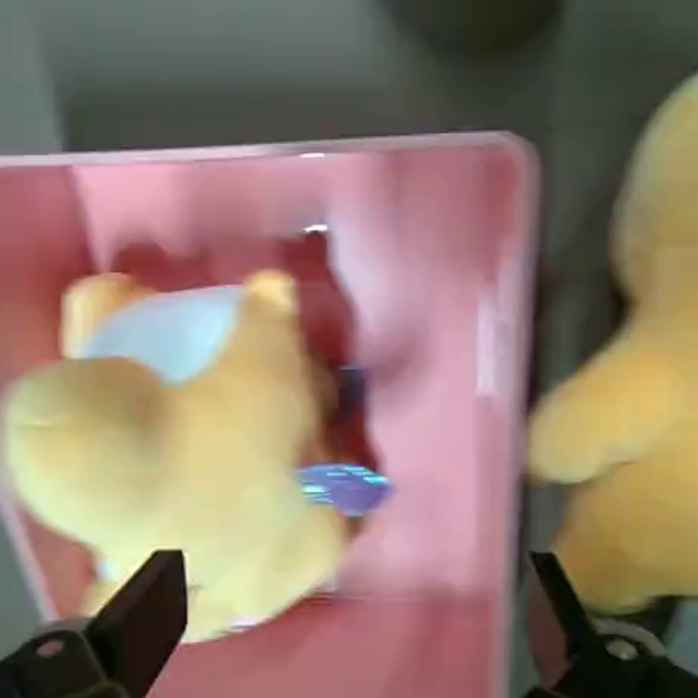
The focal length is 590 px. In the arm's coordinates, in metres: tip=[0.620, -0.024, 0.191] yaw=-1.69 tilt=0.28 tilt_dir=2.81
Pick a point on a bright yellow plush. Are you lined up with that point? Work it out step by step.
Bright yellow plush: at (133, 462)
Spot straight below the gripper: (401, 329)
Error right in the picture ≈ -0.077 m
Error up in the picture ≈ 0.008 m (as if seen from straight overhead; perspective puts the point's pixel below the landing spot)
Picture right, in the arm's axes = (cos(yaw), sin(yaw)) = (cos(-1.69), sin(-1.69)) = (-0.119, -0.993)
Picture up, in the arm's axes = (-sin(yaw), cos(yaw)) = (0.993, -0.119)
Move = error right × picture right + error up × picture up = -0.077 × (-0.119, -0.993) + 0.008 × (0.993, -0.119) = (0.017, 0.076) m
New position = tip + move = (0.620, -0.024) + (0.017, 0.076) = (0.637, 0.052) m
Distance to move = √(0.017² + 0.076²) = 0.078 m
Lined up (within 0.02 m)? 0.078 ≥ 0.02, so no
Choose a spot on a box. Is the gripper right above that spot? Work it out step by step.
Box: at (429, 215)
Spot straight below the gripper: (401, 329)
Error right in the picture ≈ 0.015 m
Error up in the picture ≈ 0.063 m
Picture right, in the arm's axes = (cos(yaw), sin(yaw)) = (cos(-1.69), sin(-1.69)) = (-0.119, -0.993)
Picture up, in the arm's axes = (-sin(yaw), cos(yaw)) = (0.993, -0.119)
Move = error right × picture right + error up × picture up = 0.015 × (-0.119, -0.993) + 0.063 × (0.993, -0.119) = (0.061, -0.022) m
New position = tip + move = (0.620, -0.024) + (0.061, -0.022) = (0.681, -0.046) m
Distance to move = √(0.061² + (-0.022)²) = 0.065 m
Lined up (within 0.02 m)? 0.065 ≥ 0.02, so no
